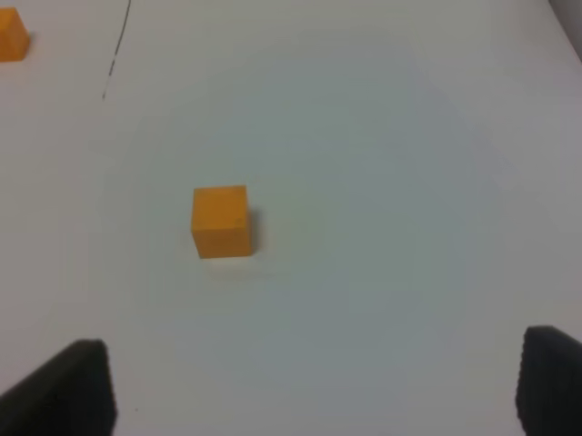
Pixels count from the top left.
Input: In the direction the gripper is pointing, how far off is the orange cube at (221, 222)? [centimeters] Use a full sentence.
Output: In the pointing direction, the distance still to close between the jaws and the orange cube at (221, 222) is 25.0 cm.
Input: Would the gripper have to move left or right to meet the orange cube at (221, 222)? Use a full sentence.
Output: Measured against the claw, the orange cube at (221, 222) lies left.
